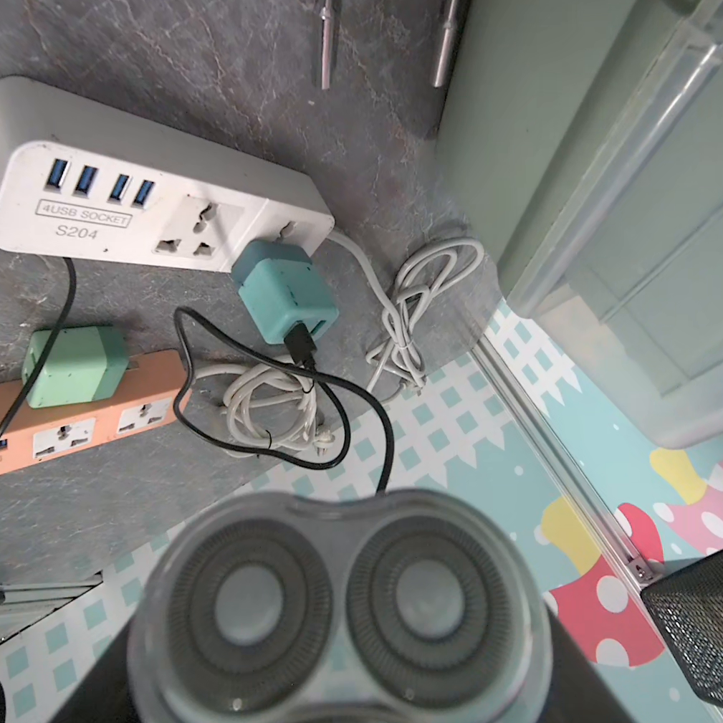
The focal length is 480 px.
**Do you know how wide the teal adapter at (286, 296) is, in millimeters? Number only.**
42

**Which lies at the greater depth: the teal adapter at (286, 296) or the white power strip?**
teal adapter

